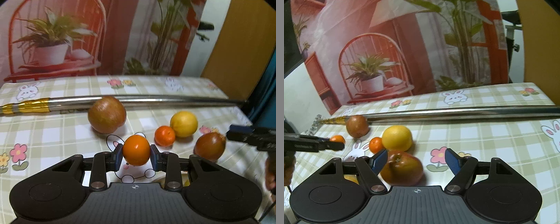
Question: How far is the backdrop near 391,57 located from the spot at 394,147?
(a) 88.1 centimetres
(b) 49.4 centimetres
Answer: (b) 49.4 centimetres

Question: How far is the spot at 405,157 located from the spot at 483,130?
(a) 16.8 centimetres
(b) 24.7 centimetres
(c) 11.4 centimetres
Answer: (a) 16.8 centimetres

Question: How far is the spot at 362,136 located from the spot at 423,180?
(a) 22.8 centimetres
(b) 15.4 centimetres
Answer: (a) 22.8 centimetres

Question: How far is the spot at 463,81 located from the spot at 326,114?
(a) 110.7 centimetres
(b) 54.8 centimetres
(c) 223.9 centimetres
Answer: (a) 110.7 centimetres

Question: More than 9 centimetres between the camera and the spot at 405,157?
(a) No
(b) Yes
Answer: (b) Yes

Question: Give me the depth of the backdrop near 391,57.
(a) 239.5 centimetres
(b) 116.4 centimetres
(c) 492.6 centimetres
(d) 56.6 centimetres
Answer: (d) 56.6 centimetres

